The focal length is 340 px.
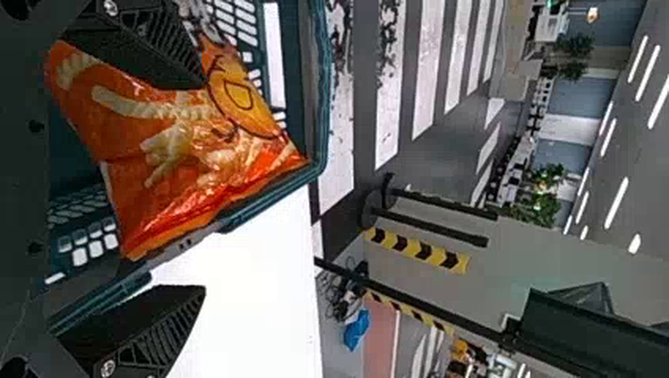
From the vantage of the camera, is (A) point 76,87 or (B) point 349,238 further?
(B) point 349,238

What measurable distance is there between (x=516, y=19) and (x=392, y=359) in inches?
230.28

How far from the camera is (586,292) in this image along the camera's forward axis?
156.7cm

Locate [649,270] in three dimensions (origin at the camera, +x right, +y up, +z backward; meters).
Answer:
(2.110, -0.557, -2.276)

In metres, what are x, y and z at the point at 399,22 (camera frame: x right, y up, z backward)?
(0.458, 1.158, -2.389)

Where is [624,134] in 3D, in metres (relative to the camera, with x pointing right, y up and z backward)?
(7.167, 1.312, -8.395)

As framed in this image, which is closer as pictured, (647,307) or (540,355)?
(540,355)

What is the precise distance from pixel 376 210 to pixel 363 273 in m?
0.587

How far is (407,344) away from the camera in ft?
17.287

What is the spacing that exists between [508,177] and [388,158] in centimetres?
765.6

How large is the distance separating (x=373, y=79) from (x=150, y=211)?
223.5 cm

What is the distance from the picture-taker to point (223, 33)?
28.8 cm

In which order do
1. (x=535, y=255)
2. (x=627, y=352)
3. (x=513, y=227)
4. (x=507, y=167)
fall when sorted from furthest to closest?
(x=507, y=167) > (x=513, y=227) > (x=535, y=255) > (x=627, y=352)

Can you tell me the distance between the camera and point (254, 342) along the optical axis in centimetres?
56.7

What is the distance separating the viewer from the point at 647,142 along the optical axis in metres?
6.421

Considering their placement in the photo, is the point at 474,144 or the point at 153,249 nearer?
the point at 153,249

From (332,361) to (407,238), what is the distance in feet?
4.088

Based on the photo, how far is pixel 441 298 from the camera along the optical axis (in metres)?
2.616

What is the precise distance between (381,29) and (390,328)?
134.11 inches

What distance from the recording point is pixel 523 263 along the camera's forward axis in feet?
7.819

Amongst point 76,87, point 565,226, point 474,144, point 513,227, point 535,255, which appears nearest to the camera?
point 76,87

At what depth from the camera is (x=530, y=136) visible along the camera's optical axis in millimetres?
13348

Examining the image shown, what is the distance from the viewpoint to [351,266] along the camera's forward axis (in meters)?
2.715
